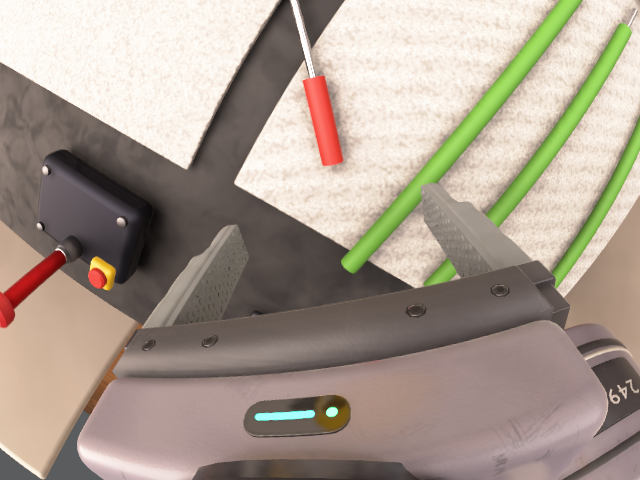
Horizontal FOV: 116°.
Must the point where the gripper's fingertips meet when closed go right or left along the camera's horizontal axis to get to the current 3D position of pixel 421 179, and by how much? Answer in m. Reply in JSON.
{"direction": "right", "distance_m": 0.068}

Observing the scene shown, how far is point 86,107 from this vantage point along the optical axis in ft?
0.69

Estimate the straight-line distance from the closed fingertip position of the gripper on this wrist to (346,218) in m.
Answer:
0.07

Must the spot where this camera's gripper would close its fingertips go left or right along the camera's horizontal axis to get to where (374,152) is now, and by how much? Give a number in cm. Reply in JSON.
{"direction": "right", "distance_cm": 3.4}

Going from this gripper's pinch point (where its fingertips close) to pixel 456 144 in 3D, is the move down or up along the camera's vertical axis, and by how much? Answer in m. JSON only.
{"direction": "up", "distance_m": 0.059}

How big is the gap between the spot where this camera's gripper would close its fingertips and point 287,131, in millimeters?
85

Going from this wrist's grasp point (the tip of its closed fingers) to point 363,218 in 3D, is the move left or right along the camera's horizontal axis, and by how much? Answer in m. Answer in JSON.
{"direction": "right", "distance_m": 0.029}

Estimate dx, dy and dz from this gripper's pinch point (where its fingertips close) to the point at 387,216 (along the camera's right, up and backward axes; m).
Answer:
(0.045, 0.008, -0.050)

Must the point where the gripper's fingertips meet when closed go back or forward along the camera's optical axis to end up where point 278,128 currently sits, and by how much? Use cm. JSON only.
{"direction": "forward", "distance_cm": 3.7}

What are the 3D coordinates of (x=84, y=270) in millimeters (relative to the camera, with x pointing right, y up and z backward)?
(-276, -36, -298)

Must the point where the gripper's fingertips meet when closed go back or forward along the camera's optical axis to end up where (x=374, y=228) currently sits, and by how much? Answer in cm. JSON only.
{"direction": "forward", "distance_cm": 5.6}

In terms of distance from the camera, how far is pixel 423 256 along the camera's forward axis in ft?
0.87

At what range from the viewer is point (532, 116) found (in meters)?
0.20

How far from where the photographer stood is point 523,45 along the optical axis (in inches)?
7.09

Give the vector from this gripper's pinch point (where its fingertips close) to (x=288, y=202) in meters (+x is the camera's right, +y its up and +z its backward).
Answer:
(-0.031, 0.019, -0.062)

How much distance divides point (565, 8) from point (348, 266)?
289mm

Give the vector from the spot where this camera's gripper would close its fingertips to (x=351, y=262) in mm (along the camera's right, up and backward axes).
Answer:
(19, -28, -67)

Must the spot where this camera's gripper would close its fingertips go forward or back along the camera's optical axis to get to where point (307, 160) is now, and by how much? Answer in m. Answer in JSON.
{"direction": "forward", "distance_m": 0.047}
